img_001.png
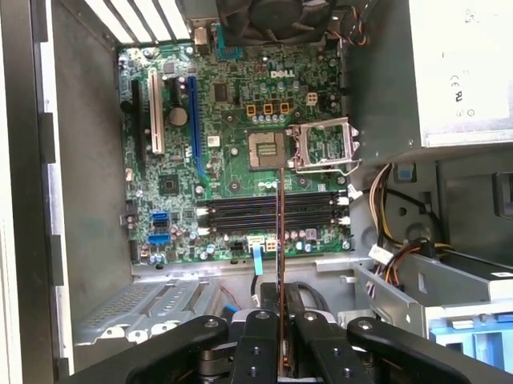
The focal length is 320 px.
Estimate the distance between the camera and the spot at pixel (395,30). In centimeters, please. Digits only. 23
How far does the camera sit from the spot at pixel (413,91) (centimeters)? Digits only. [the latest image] 21
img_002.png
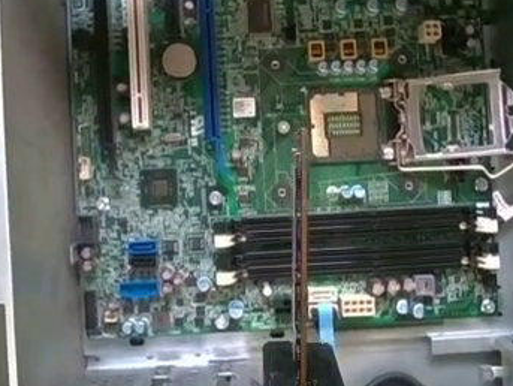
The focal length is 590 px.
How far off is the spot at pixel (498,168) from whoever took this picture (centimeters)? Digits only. 33
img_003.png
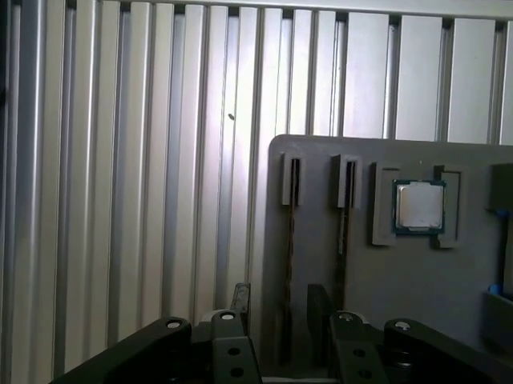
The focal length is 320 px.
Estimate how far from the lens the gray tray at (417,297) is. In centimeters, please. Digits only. 23
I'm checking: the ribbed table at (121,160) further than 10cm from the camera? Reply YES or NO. YES.
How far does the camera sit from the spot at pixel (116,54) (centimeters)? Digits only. 23
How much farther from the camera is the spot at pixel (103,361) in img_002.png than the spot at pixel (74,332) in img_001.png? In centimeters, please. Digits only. 14
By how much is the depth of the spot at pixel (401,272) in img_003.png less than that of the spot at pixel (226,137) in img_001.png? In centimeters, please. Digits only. 12
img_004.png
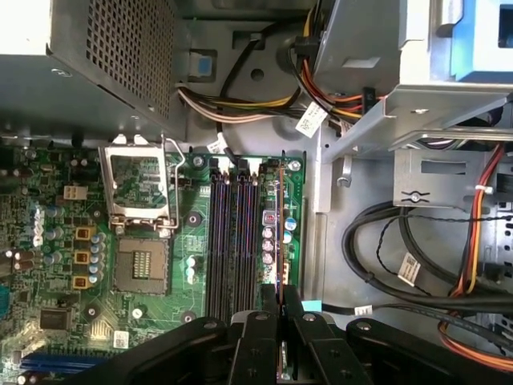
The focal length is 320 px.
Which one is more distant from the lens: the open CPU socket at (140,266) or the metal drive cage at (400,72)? open CPU socket
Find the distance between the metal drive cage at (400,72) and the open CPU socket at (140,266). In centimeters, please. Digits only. 22
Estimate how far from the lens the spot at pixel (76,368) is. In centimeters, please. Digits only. 23
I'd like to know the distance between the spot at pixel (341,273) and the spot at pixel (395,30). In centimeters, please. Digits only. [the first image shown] 25
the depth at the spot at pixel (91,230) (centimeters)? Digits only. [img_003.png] 23
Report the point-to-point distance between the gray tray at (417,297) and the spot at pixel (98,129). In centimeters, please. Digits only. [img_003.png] 26
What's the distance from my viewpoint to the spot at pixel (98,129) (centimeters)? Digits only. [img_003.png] 23
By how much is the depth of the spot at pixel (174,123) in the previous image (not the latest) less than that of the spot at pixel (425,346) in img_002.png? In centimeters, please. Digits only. 13
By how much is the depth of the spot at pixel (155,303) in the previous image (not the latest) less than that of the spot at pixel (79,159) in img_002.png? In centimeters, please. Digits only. 11
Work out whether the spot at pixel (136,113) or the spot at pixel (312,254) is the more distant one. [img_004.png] spot at pixel (312,254)
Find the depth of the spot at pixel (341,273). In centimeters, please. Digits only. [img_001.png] 36
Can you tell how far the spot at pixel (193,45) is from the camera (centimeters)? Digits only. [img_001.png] 35
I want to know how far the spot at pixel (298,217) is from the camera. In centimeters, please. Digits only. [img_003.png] 23
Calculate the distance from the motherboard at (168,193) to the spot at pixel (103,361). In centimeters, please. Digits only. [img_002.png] 11
